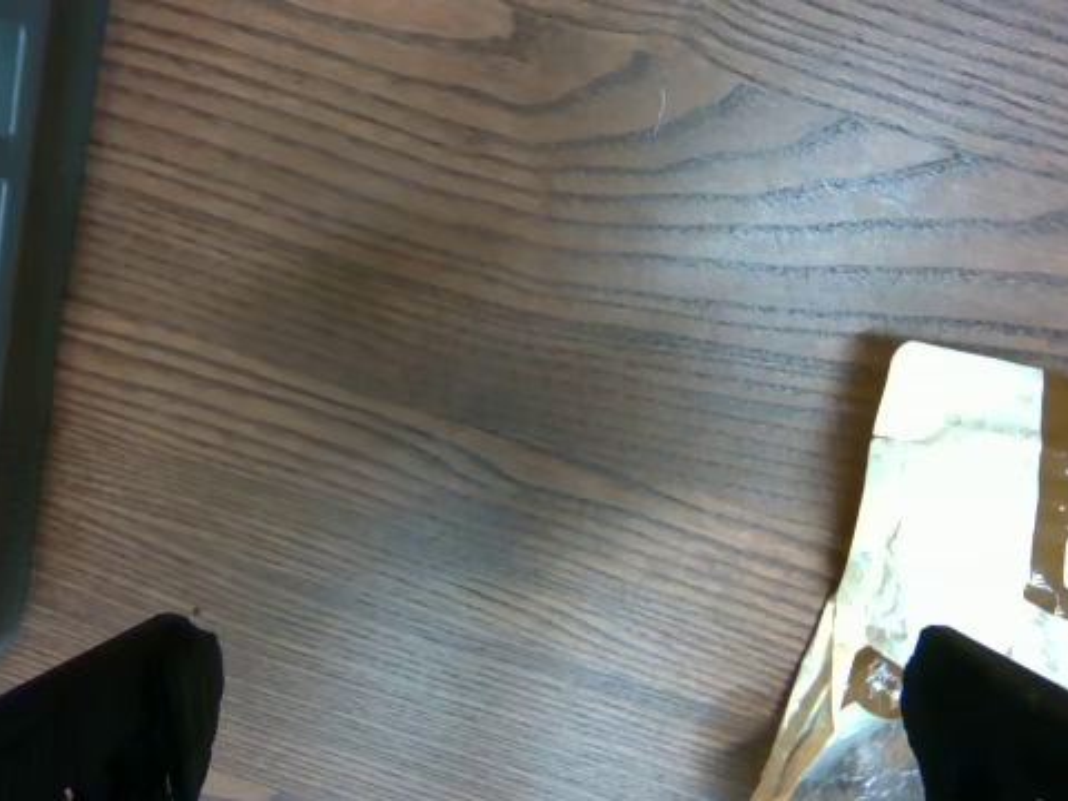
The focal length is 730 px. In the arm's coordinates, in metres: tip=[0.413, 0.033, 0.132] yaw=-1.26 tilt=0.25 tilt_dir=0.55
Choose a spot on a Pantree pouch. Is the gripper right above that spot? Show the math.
Pantree pouch: pixel (1053, 535)
Spot straight below the gripper: (578, 414)
Gap right in the picture ≈ 0.130 m
Gap up in the picture ≈ -0.021 m
Picture right, in the arm's axes = (cos(yaw), sin(yaw)) = (cos(-1.26), sin(-1.26)) = (0.306, -0.952)
Picture up, in the arm's axes = (-sin(yaw), cos(yaw)) = (0.952, 0.306)
Move = gap right × picture right + gap up × picture up = 0.130 × (0.306, -0.952) + (-0.021) × (0.952, 0.306) = (0.020, -0.130) m
Target = tip + move = (0.413, 0.033) + (0.020, -0.130) = (0.433, -0.097) m
Distance to move = √(0.020² + (-0.130)²) = 0.132 m
Lined up (within 0.02 m)? 0.132 ≥ 0.02, so no
